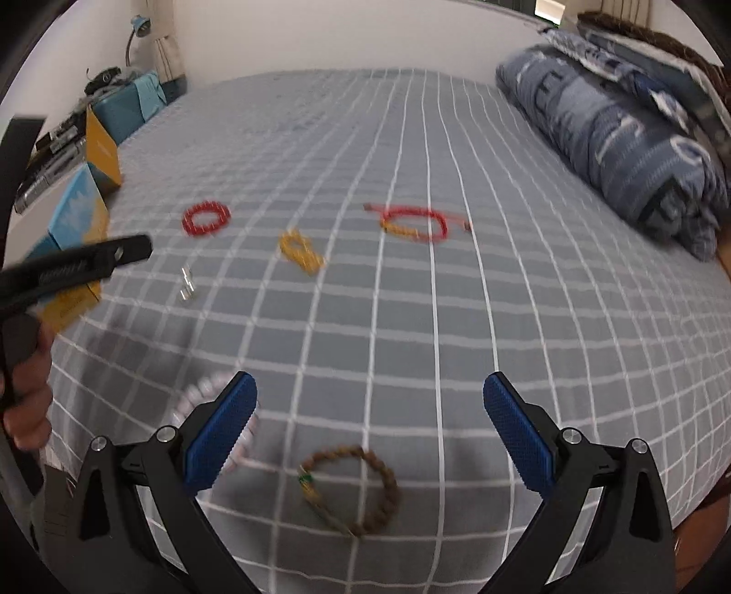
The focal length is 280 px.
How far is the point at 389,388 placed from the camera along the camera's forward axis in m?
0.188

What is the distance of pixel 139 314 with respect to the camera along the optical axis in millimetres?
212

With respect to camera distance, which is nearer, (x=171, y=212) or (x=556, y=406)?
(x=556, y=406)

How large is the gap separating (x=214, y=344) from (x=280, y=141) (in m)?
0.450

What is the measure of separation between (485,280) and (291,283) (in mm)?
179

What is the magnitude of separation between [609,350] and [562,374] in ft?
0.241

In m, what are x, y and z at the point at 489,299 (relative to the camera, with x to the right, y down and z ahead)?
(0.105, 0.002, 0.238)

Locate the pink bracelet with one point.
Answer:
(205, 397)

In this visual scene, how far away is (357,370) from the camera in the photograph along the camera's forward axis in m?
0.195

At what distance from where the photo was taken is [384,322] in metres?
0.220

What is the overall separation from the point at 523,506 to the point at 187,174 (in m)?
0.628

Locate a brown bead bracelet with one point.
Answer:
(354, 489)

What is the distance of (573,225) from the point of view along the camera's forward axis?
0.322m

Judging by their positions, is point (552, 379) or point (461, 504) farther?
point (552, 379)

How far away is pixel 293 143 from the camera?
46.9cm

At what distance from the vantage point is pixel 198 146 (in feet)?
1.650

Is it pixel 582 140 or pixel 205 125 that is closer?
pixel 582 140

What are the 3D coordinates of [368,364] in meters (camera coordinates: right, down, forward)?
(-0.003, 0.048, 0.198)

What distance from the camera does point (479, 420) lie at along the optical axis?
0.172 metres
